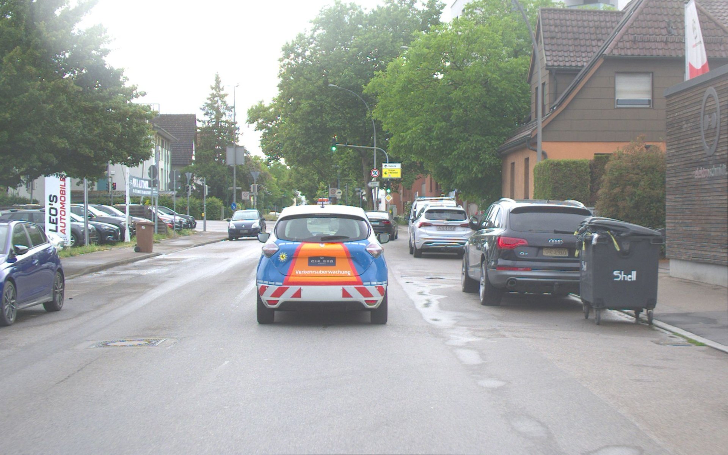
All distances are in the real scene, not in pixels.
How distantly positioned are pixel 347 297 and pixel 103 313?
17.5ft

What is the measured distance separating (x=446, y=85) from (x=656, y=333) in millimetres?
36926

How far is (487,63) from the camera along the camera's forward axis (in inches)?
1967

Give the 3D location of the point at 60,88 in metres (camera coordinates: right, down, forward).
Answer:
(-7.08, -3.14, 30.57)

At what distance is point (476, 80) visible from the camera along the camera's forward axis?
167 ft

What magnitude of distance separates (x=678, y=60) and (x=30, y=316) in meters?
27.9

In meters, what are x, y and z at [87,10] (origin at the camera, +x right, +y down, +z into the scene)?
(-7.40, -5.68, 35.02)

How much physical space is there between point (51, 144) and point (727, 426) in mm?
23401

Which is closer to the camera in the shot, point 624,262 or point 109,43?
point 624,262

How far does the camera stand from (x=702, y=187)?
2493 cm

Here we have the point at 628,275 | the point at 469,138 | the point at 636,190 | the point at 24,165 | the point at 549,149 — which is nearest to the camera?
the point at 628,275

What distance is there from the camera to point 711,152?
24.2m

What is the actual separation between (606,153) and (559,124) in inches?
72.3

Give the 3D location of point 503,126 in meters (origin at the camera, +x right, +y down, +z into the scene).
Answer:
(5.65, -3.83, 51.69)

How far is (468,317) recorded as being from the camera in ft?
61.9

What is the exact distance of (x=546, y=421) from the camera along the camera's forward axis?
972cm

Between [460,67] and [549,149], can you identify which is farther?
[460,67]

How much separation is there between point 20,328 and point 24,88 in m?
14.5

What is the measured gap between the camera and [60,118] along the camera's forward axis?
30267mm

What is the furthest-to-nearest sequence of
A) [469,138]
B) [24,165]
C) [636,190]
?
[469,138]
[636,190]
[24,165]

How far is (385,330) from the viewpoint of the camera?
16.4 meters

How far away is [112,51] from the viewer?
32.2 meters

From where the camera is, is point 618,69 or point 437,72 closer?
point 618,69
